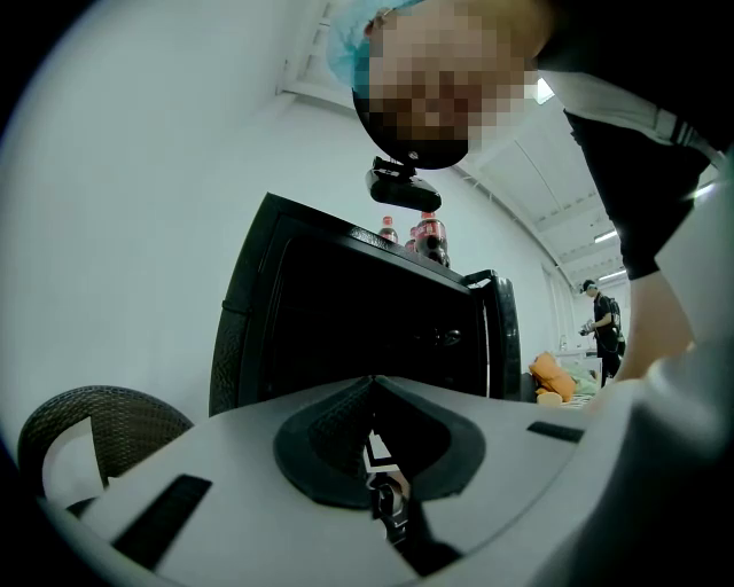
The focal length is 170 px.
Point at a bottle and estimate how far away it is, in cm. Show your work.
Location: (431, 241)
Edges: (415, 239), (446, 239)
Span in pixels = 446 - 415 = 31 px
Real span ≈ 5.7 cm
Distance from the camera = focal length * real span / span in pixels = 170 * 5.7 / 31 = 31.3 cm
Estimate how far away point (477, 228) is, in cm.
139.4
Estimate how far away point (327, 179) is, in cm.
87.3
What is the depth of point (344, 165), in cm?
95.2
